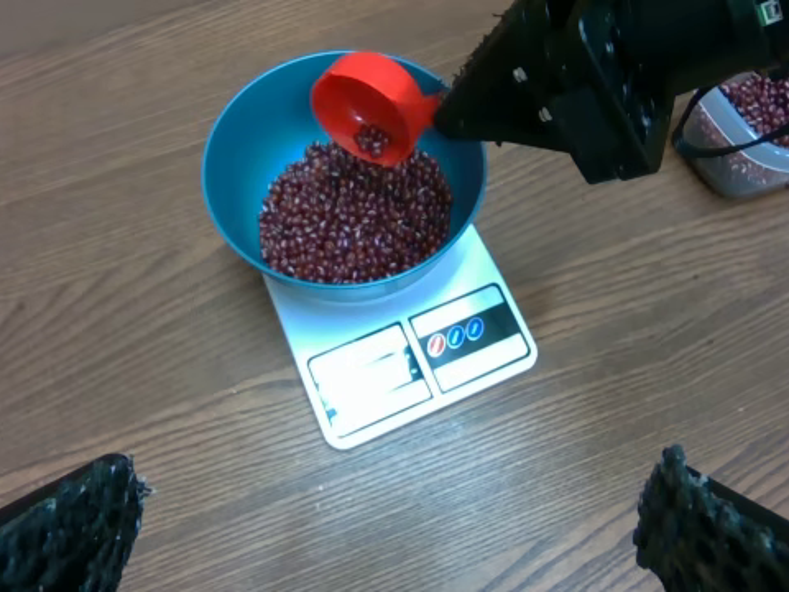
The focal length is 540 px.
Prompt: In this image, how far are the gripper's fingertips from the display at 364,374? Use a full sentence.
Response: The gap from the gripper tips to the display at 364,374 is around 25.6 cm.

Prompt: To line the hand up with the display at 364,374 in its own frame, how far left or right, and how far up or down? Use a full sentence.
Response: The alignment correction needed for the display at 364,374 in gripper coordinates is 2.4 cm left and 12.7 cm down.

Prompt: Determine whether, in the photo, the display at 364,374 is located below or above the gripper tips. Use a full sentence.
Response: In the photo, the display at 364,374 is above the gripper tips.

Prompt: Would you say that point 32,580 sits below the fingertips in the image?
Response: Yes.

